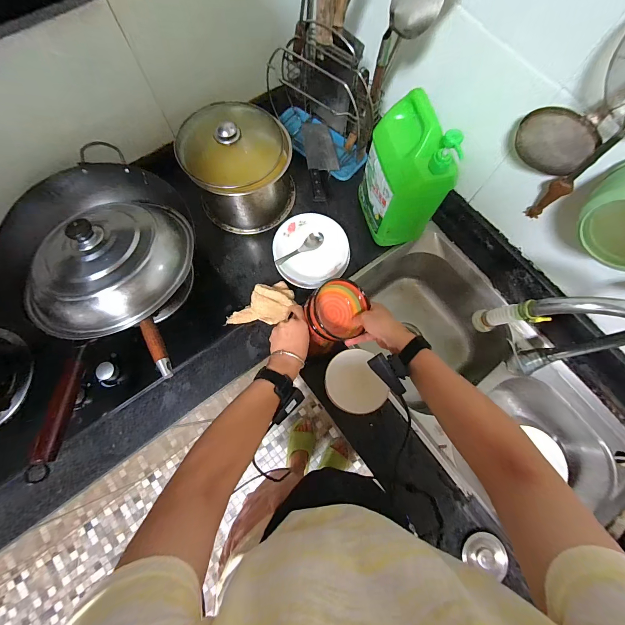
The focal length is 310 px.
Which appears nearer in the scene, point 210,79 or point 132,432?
point 132,432

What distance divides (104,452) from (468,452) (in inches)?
26.98

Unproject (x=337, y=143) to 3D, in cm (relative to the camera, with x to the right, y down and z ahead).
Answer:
(6.6, -45.6, 82.3)

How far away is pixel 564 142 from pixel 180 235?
67.6 centimetres

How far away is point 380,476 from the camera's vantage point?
635mm

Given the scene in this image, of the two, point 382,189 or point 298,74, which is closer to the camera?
point 382,189

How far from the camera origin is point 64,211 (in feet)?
2.07

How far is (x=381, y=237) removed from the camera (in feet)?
2.44

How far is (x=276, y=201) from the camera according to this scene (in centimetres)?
71.3

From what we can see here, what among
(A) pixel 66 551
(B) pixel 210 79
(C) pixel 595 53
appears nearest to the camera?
(C) pixel 595 53

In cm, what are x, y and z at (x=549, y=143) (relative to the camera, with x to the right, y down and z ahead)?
(38.3, -27.3, 49.5)

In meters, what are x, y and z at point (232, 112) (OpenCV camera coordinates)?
(-0.176, -0.441, 0.674)

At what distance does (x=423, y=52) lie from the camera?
0.62m

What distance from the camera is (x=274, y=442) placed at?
137.8 cm

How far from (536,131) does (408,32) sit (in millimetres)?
266

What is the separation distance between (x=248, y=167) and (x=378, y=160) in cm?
31.8

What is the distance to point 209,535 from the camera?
1.070ft

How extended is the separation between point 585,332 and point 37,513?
1185 mm

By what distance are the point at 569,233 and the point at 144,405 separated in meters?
0.94

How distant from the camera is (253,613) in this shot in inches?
8.56

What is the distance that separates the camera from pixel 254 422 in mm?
435

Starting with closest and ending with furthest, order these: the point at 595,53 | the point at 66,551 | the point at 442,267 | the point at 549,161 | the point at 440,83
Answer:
the point at 595,53
the point at 549,161
the point at 440,83
the point at 442,267
the point at 66,551

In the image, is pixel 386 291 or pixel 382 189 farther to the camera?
pixel 386 291
